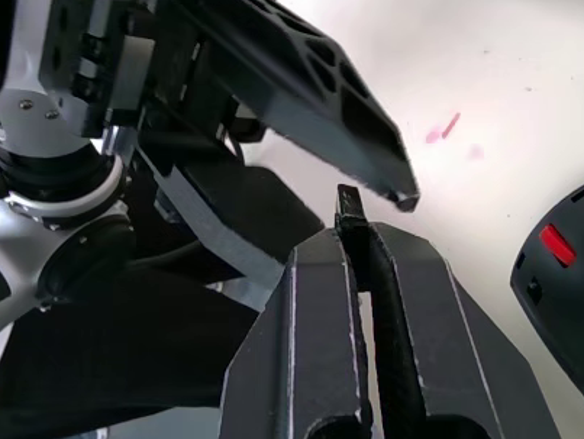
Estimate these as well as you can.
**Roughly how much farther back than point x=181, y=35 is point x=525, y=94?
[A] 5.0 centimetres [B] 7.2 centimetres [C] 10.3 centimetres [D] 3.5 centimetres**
C

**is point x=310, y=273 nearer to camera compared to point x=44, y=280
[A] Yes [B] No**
A

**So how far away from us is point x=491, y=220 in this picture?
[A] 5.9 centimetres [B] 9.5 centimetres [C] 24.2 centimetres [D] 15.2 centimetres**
C

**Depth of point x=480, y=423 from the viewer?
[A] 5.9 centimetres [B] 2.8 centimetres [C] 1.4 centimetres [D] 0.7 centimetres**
A

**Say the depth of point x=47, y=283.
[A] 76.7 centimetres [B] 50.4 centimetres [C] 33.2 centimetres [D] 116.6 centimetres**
C

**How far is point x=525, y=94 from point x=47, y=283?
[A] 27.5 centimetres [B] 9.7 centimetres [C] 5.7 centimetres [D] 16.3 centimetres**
A

